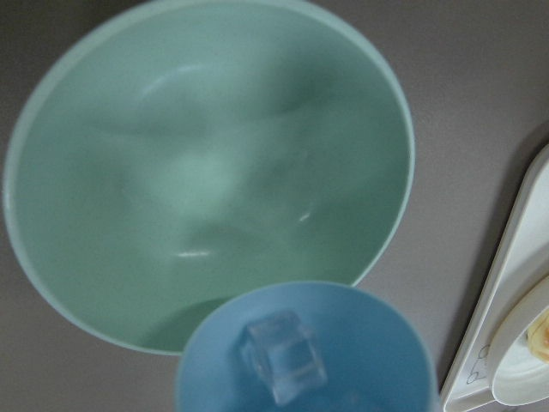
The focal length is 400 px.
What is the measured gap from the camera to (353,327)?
15.5 cm

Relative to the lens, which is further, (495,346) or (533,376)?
(533,376)

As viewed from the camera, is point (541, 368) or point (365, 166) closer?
point (365, 166)

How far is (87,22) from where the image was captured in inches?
5.66

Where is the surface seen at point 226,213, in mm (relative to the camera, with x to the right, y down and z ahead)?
(-24, 2, 197)

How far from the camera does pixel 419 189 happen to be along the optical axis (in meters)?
0.237

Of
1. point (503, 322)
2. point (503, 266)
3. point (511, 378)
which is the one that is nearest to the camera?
point (503, 266)

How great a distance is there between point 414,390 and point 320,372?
1.38 inches

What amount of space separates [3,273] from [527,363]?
449mm

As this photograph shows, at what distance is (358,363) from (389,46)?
14.0 cm

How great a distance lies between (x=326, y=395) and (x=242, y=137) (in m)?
0.113

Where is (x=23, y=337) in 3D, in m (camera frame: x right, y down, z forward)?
(-0.128, 0.066, 0.202)

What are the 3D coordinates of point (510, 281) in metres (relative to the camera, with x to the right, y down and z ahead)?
(0.187, 0.058, 0.315)

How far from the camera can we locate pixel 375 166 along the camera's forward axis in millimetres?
179

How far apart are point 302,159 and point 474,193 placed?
13.0cm

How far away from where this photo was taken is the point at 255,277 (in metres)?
0.204

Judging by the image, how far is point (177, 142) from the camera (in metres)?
0.172

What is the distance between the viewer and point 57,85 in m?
0.129

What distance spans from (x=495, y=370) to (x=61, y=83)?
38.7 centimetres

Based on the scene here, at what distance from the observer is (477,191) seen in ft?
0.833

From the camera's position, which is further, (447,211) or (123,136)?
(447,211)

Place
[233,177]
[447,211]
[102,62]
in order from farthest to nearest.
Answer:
[447,211] → [233,177] → [102,62]

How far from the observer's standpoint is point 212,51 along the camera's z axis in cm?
15.4
